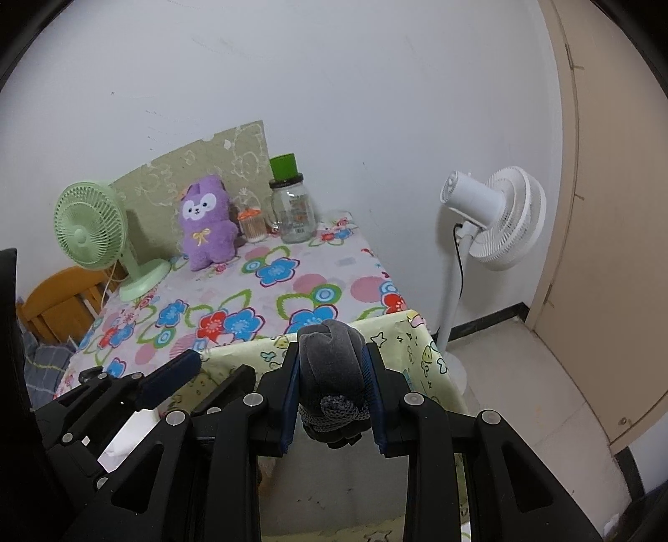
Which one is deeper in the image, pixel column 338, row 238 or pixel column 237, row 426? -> The more distant is pixel column 338, row 238.
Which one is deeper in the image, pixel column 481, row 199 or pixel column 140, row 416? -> The more distant is pixel column 481, row 199.
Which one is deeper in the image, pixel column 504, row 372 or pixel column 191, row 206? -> The more distant is pixel column 504, row 372.
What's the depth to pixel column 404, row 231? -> Approximately 28.8 in.
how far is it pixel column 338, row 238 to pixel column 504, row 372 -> I'd say 38.0 in.
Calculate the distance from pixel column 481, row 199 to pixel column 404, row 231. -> It comes to 10.4 in.
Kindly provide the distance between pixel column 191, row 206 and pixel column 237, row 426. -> 22.8 in
